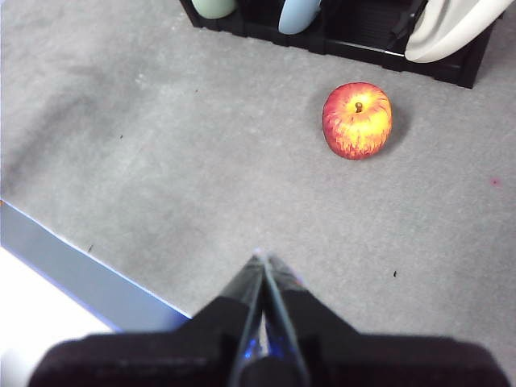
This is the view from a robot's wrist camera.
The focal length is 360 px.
how much to move the arm left or right and up or down so it lines up with the apple
[m] Round it. Positive means left and up. [-0.09, 0.02]
fingertips to the apple, forward component along the tool axis only in m? Round it. 0.24
